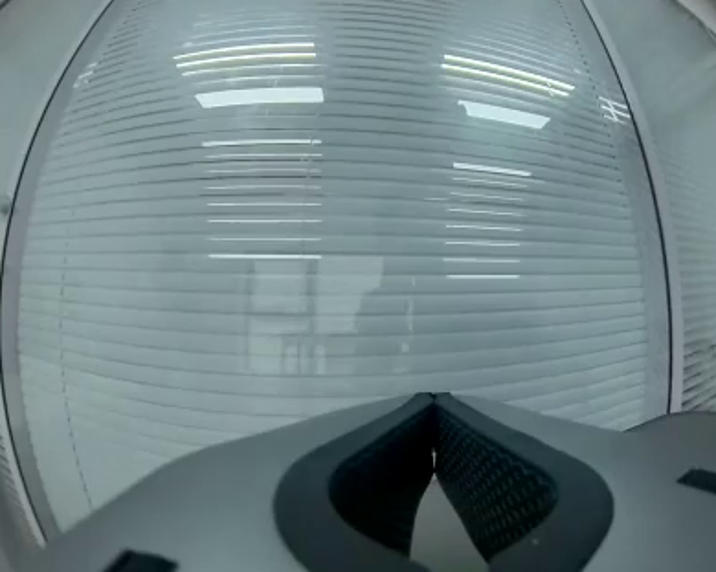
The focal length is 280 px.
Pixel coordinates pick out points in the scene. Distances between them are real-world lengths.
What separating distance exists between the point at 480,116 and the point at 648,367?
46.5 centimetres

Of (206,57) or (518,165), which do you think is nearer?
(518,165)

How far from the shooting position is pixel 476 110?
309 mm

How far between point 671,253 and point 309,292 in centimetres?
54.5

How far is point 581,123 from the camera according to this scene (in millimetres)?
300

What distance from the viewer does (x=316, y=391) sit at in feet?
0.98

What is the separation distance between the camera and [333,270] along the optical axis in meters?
0.30

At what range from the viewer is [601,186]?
29.2cm

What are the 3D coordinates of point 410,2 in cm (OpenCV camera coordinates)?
(5.6, -47.8, 32.9)

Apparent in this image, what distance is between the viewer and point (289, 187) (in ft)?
1.03

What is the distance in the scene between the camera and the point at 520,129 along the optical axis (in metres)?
0.30

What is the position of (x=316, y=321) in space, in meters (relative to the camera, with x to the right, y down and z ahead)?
(-0.044, 0.038, 0.303)

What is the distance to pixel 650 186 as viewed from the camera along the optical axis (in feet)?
0.91

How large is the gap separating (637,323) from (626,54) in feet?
2.07

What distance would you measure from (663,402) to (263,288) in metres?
0.62

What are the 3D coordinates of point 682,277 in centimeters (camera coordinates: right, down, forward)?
(54.1, 0.1, 27.0)

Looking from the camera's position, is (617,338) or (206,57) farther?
(206,57)

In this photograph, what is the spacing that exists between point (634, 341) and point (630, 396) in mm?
86

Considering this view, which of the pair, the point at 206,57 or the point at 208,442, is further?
the point at 206,57

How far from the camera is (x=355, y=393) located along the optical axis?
0.970 feet

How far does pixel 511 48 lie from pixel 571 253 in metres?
0.36
